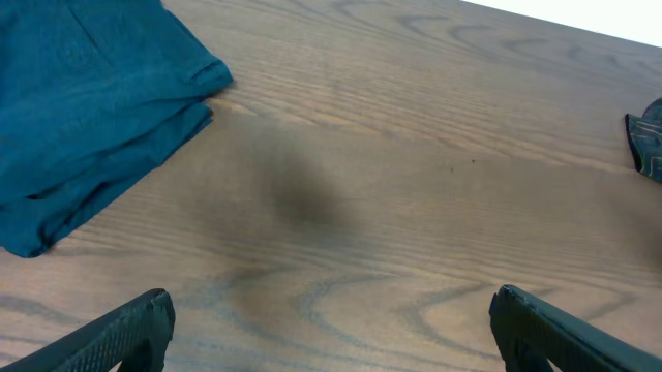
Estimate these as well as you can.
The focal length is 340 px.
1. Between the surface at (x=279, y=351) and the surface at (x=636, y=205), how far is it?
That's roughly 527mm.
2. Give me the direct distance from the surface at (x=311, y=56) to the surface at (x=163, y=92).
It comes to 211mm.
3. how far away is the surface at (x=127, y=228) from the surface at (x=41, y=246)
My estimate is 66mm.
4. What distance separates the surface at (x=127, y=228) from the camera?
Close to 322mm.
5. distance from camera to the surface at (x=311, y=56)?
478mm from the camera.
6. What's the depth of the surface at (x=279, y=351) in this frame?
It's 301mm away.
